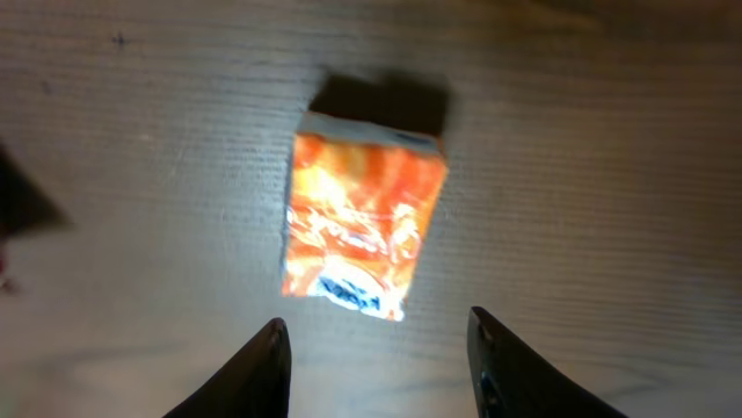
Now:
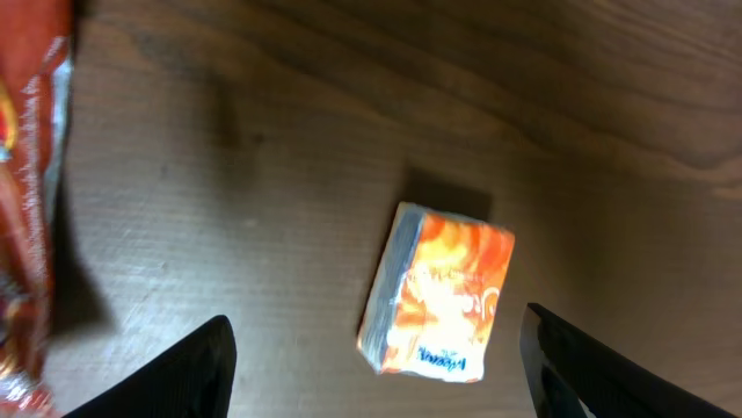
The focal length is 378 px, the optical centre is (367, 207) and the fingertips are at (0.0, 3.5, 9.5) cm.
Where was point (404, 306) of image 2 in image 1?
[299, 236]
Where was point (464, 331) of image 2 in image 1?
[372, 271]
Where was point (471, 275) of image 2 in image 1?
[368, 213]
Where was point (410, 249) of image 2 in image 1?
[288, 175]
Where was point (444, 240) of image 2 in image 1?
[325, 169]
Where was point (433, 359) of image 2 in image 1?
[341, 292]
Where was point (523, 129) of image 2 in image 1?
out of view
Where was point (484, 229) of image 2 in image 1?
[392, 153]
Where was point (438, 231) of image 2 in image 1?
[315, 157]
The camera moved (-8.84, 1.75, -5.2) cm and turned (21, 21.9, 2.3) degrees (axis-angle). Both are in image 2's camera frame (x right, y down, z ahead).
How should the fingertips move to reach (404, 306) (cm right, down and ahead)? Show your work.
Same point in image 1: (299, 236)
Lens distortion: small
With the camera's turn undone = (299, 236) rotated by (-21, -21.9, -2.3) degrees = (114, 415)
Disparity in x = 114 - 404 = -290 px
Pixels from centre = 114 - 367 = -253 px
Depth = (focal length · move right - pixels from centre · move ahead) / disparity = (378 · (-8.84) - (-253) · (-5.2)) / (-290) = (-3341.52 - 1315.6) / (-290) = -4657.12 / (-290) = 16.1 cm
Right of the camera = (x - centre x) · depth / focal length = (404 - 367) · 16.1 / 378 = 1.6 cm
Down from the camera = (y - centre y) · depth / focal length = (306 - 207) · 16.1 / 378 = 4.2 cm
Offset = (right, down, depth) - fingertips = (1.6, 4.2, 16.1) - (0.0, 3.5, 9.5) = (1.6, 0.7, 6.6) cm
Between the fingers? no
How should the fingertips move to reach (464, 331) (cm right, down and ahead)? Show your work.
Same point in image 1: (372, 271)
Lens distortion: small
With the camera's turn undone = (372, 271) rotated by (-21, -21.9, -2.3) degrees = (214, 448)
Disparity in x = 214 - 464 = -250 px
Pixels from centre = 214 - 367 = -153 px
Depth = (focal length · move right - pixels from centre · move ahead) / disparity = (378 · (-8.84) - (-153) · (-5.2)) / (-250) = (-3341.52 - 795.6) / (-250) = -4137.12 / (-250) = 16.5 cm
Right of the camera = (x - centre x) · depth / focal length = (464 - 367) · 16.5 / 378 = 4.2 cm
Down from the camera = (y - centre y) · depth / focal length = (331 - 207) · 16.5 / 378 = 5.4 cm
Offset = (right, down, depth) - fingertips = (4.2, 5.4, 16.5) - (0.0, 3.5, 9.5) = (4.2, 1.9, 7.0) cm
Between the fingers? no
